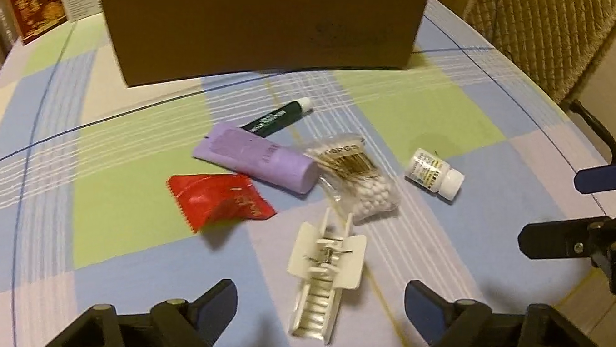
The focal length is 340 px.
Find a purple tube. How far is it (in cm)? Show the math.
Position in the image: (233, 148)
Edges: (251, 175), (264, 138)
Span in pixels = √((264 - 251)² + (175 - 138)²) = 39 px
Actual span ≈ 3.2 cm
Distance from the camera = focal length · actual span / span in pixels = 340 · 3.2 / 39 = 27.9 cm
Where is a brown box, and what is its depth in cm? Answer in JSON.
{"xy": [180, 19], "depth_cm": 27.8}
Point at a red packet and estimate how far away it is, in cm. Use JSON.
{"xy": [205, 198], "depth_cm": 22.2}
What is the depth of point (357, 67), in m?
0.38
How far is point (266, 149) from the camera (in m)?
0.27
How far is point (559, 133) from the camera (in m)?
0.37
